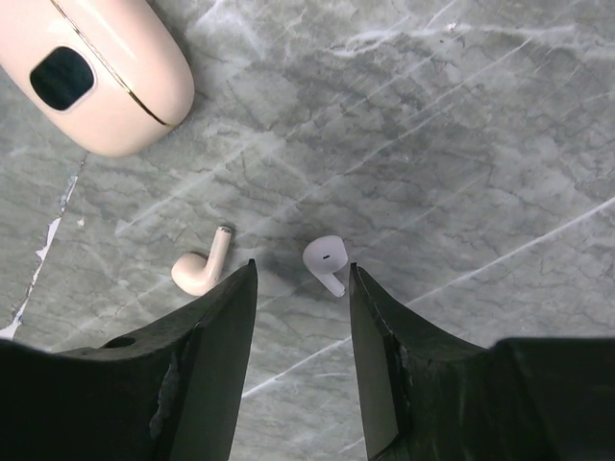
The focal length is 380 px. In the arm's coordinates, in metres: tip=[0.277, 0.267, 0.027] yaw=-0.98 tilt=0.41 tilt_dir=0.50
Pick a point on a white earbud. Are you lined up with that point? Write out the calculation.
White earbud: at (325, 256)
Spot straight below the gripper: (301, 257)
Offset right in the image: about 0.011 m
Offset up in the image: about 0.000 m
Image right, in the arm's axes = (cos(yaw), sin(yaw)) = (cos(-0.98), sin(-0.98)) = (0.557, -0.830)
Image up, in the arm's axes = (-sin(yaw), cos(yaw)) = (0.830, 0.557)
Move = offset right * image right + offset up * image up = 0.011 * (0.557, -0.830) + 0.000 * (0.830, 0.557) = (0.006, -0.009) m
Goal = tip + move = (0.277, 0.267) + (0.006, -0.009) = (0.283, 0.258) m
Length of the move = sqrt(0.006^2 + (-0.009)^2) = 0.011 m
Lined up (within 0.02 m)? 0.011 < 0.02, so yes
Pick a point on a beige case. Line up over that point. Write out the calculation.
Beige case: at (139, 96)
Spot straight below the gripper: (301, 257)
Offset right in the image: about -0.044 m
Offset up in the image: about 0.069 m
Image right, in the arm's axes = (cos(yaw), sin(yaw)) = (cos(-0.98), sin(-0.98)) = (0.557, -0.830)
Image up, in the arm's axes = (-sin(yaw), cos(yaw)) = (0.830, 0.557)
Move = offset right * image right + offset up * image up = -0.044 * (0.557, -0.830) + 0.069 * (0.830, 0.557) = (0.033, 0.075) m
Goal = tip + move = (0.277, 0.267) + (0.033, 0.075) = (0.310, 0.342) m
Length of the move = sqrt(0.033^2 + 0.075^2) = 0.082 m
Lined up already (within 0.02 m)? 0.082 >= 0.02, so no
